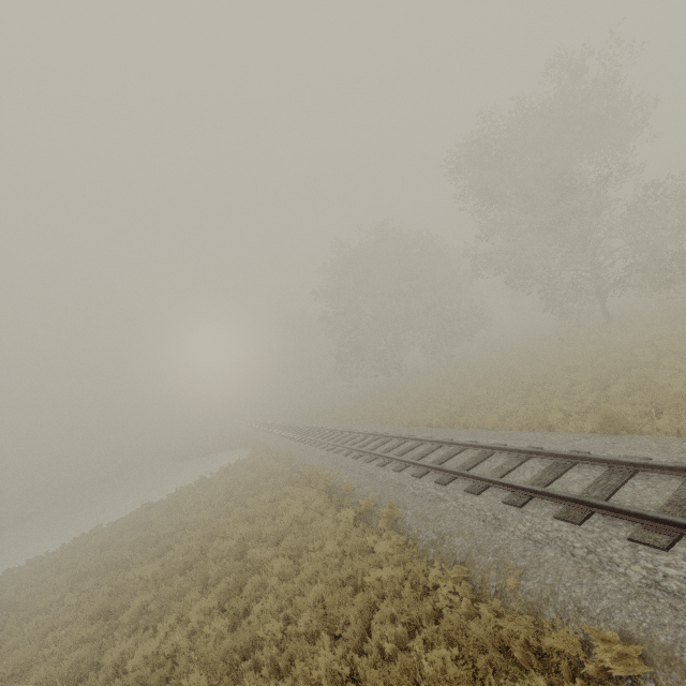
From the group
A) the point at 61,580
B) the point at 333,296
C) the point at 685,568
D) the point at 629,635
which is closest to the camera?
the point at 629,635

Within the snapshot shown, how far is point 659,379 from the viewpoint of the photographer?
36.3ft

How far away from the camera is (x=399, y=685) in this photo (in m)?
4.89

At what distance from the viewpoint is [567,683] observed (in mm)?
4113

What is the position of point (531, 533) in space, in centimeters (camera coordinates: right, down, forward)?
(346, 350, 632)

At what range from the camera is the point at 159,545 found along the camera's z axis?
14.0m

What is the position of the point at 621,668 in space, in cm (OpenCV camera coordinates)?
(304, 356, 375)

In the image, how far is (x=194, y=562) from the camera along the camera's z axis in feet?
38.2

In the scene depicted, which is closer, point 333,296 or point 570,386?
point 570,386

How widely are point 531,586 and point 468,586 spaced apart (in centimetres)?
113

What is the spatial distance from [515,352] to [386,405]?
1094cm

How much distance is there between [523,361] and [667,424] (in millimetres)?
13488

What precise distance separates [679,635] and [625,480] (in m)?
3.13

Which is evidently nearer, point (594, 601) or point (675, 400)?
point (594, 601)

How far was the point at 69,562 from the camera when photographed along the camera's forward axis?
17.2 metres

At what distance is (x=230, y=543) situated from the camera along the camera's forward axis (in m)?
11.5

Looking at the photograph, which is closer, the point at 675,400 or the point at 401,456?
the point at 675,400

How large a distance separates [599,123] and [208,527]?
30.0m

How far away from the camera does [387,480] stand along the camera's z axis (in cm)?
1141

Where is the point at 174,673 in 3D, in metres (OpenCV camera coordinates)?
(-3.17, 6.21, 6.44)

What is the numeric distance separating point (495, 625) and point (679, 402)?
8349 millimetres

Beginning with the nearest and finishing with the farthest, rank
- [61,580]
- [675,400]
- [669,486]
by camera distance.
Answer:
[669,486] → [675,400] → [61,580]

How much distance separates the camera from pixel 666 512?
5367 mm
